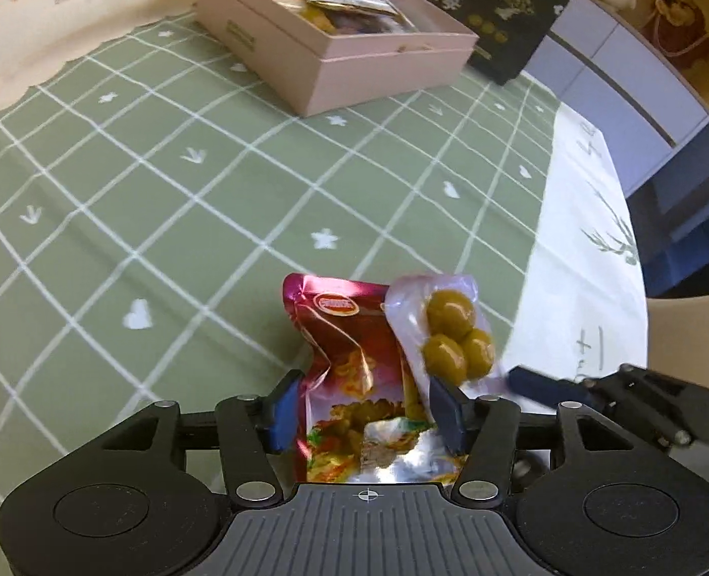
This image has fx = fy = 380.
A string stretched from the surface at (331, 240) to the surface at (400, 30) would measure 253 millimetres.
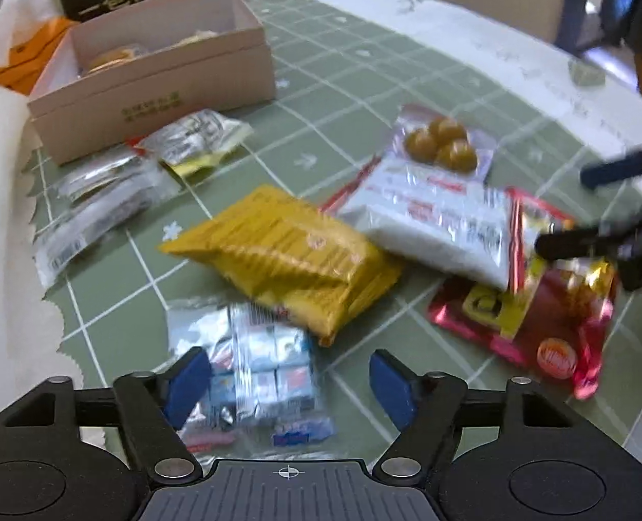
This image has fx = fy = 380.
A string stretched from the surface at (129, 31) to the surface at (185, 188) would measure 284 millimetres.
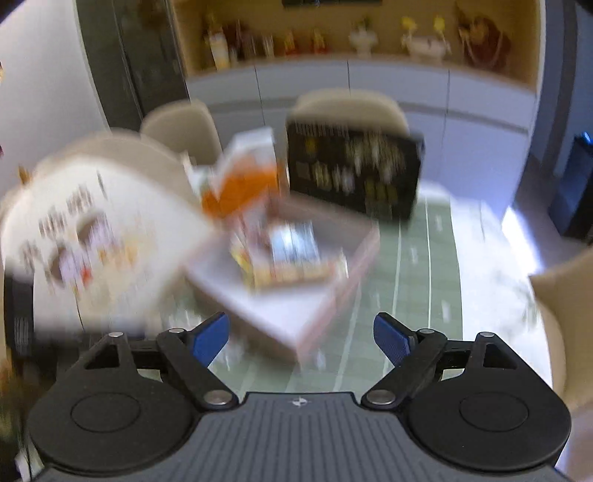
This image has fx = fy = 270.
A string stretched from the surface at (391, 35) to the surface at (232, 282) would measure 1305 millimetres.
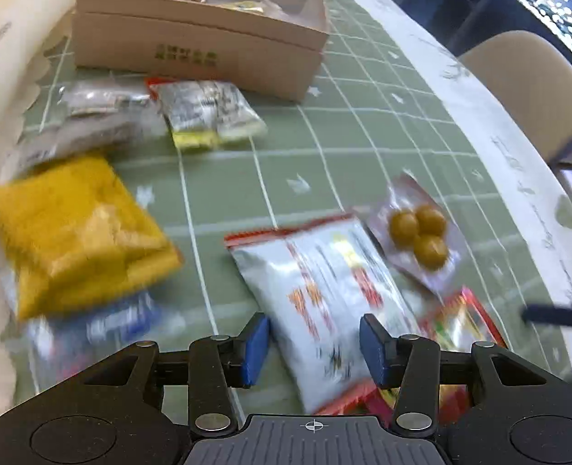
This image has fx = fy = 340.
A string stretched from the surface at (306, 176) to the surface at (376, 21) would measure 371 millimetres.
